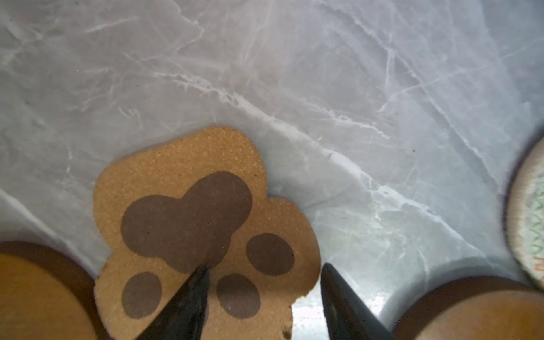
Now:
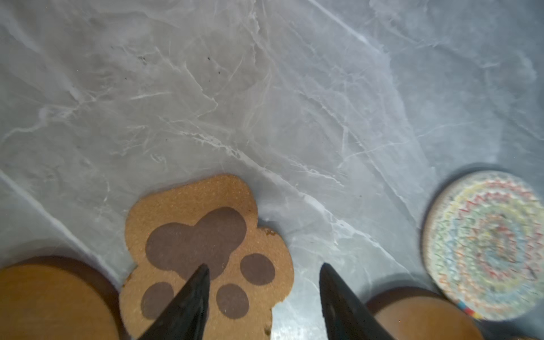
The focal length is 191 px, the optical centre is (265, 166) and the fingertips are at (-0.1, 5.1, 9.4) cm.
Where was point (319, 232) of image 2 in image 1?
[354, 203]
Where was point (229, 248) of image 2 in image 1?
[230, 227]
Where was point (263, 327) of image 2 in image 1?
[280, 329]
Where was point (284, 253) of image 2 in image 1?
[305, 232]
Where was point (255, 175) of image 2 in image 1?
[260, 128]
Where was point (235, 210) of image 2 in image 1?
[235, 175]
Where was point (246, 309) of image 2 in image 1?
[257, 306]
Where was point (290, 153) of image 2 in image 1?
[309, 95]
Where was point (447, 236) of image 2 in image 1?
out of view
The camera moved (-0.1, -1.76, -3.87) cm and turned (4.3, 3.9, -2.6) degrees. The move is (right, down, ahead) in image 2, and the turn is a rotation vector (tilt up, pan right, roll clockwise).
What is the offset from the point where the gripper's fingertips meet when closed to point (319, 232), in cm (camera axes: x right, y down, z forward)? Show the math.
Same point in image 1: (354, 203)
Lens distortion: small
Corrected for the turn = (354, 203) rotated by (-4.3, -3.9, 2.6) degrees = (338, 221)
Shift in x = 338 - 319 = 19 px
Pixels from centre = 338 - 265 = 73 px
Depth = (focal length * move right - pixels from centre * move ahead) / shift = (191 * (-0.1) - 73 * (-3.87)) / 19 = (-19.1 - (-282.51)) / 19 = 263.41 / 19 = 13.9 cm
Right of the camera ~ 4.0 cm
Down from the camera ~ 4.5 cm
Offset = (right, down, depth) - fingertips = (4.0, 4.5, 13.9) - (-0.1, 5.1, 9.4) = (4.1, -0.6, 4.5) cm
If I closed now, would that point be between the fingertips? no
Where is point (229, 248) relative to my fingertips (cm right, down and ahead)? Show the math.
Same point in image 1: (230, 227)
Lens distortion: small
Corrected for the turn = (230, 227) rotated by (-4.3, -3.9, 2.6) degrees = (212, 242)
Shift in x = 212 - 229 = -17 px
Pixels from centre = 212 - 265 = -53 px
Depth = (focal length * move right - pixels from centre * move ahead) / shift = (191 * (-0.1) - (-53) * (-3.87)) / (-17) = (-19.1 - 205.11) / (-17) = -224.21 / (-17) = 13.2 cm
Right of the camera ~ -2.5 cm
Down from the camera ~ 5.3 cm
Offset = (right, down, depth) - fingertips = (-2.5, 5.3, 13.2) - (-0.1, 5.1, 9.4) = (-2.4, 0.2, 3.8) cm
If I closed now, would that point be between the fingertips? no
